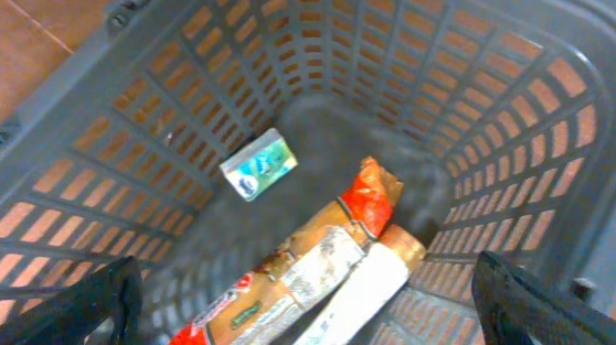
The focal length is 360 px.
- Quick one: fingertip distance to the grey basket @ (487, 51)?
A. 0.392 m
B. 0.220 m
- B. 0.220 m
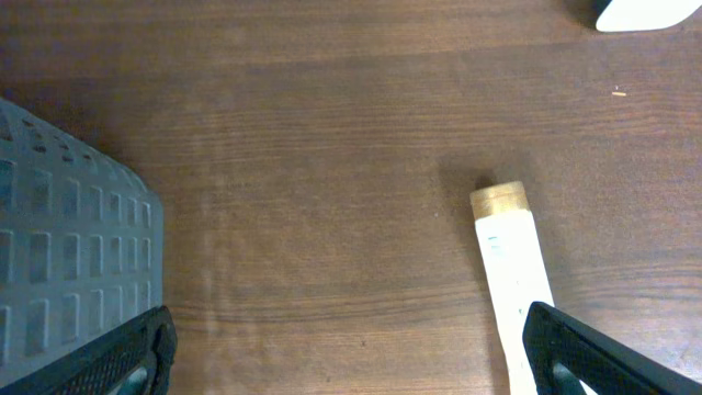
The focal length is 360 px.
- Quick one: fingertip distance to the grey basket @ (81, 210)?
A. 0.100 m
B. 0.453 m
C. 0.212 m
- C. 0.212 m
